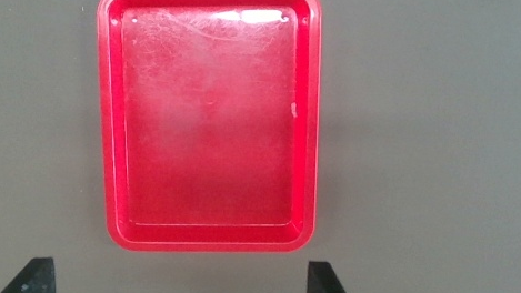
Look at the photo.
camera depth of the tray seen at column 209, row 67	54.6cm.
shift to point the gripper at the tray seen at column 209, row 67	Right: 0.9cm, up: 7.4cm.
